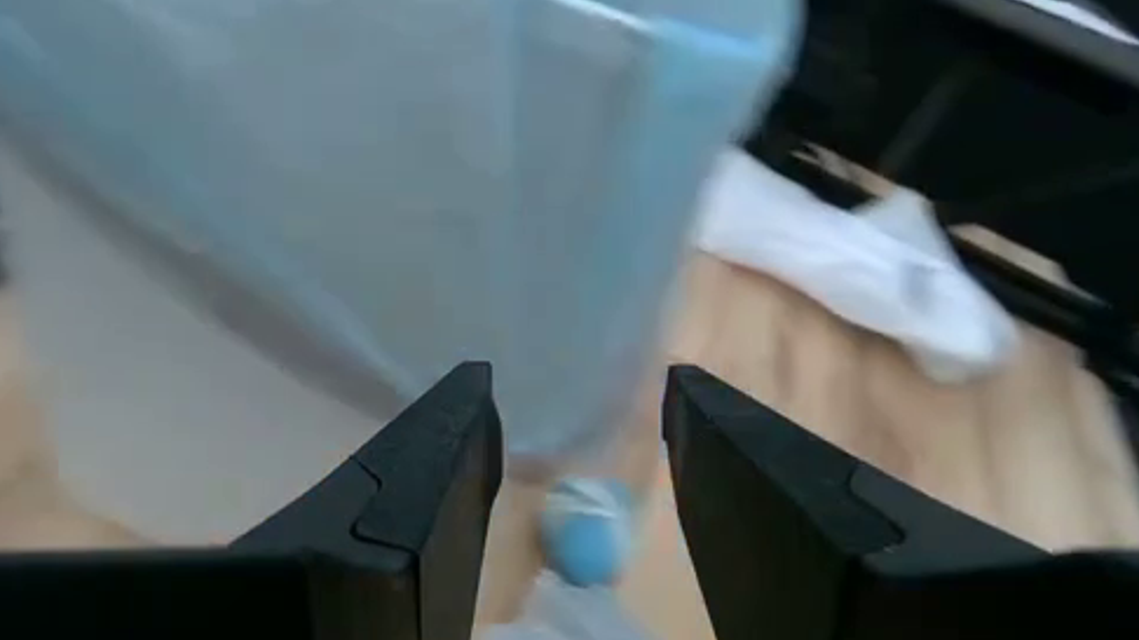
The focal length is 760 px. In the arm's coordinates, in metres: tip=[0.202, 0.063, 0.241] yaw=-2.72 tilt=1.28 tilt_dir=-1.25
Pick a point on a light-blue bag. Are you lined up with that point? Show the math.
Light-blue bag: pixel (397, 59)
Spot straight below the gripper: below the image
Error right in the image ≈ -0.039 m
Error up in the image ≈ 0.058 m
Image right, in the arm's axes = (cos(yaw), sin(yaw)) = (cos(-2.72), sin(-2.72)) = (-0.912, -0.409)
Image up, in the arm's axes = (-sin(yaw), cos(yaw)) = (0.409, -0.912)
Move = error right × image right + error up × image up = -0.039 × (-0.912, -0.409) + 0.058 × (0.409, -0.912) = (0.059, -0.037) m
Goal = tip + move = (0.202, 0.063) + (0.059, -0.037) = (0.261, 0.026) m
Distance to move = √(0.059² + (-0.037)²) = 0.070 m
Lined up (within 0.02 m)? 0.070 ≥ 0.02, so no
